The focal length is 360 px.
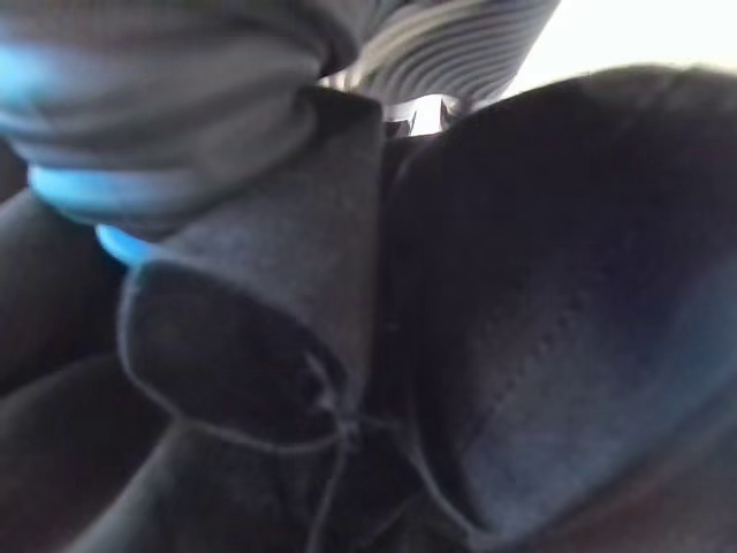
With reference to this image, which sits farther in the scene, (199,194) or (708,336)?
(199,194)

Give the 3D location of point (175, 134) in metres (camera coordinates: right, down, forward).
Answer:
(-0.035, -0.032, 0.073)

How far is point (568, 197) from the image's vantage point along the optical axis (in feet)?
0.24

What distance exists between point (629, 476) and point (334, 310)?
6.5 centimetres

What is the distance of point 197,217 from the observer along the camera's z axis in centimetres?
8.2

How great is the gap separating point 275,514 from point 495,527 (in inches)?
1.75

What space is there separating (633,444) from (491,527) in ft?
0.10

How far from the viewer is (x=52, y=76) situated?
65 millimetres

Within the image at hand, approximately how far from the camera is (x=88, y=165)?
7.6 cm

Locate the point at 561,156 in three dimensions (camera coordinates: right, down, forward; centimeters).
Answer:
(4.3, -2.8, 7.5)

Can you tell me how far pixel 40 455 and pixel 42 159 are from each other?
0.06 metres

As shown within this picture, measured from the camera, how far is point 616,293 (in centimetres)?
6.7

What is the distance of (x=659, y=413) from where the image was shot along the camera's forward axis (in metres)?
0.07

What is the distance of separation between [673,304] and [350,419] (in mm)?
63

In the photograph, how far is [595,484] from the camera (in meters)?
0.07

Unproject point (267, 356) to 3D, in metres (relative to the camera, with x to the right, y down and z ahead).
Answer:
(-0.018, 0.013, 0.077)

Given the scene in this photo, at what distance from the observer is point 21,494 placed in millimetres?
76

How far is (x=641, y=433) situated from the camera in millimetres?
67
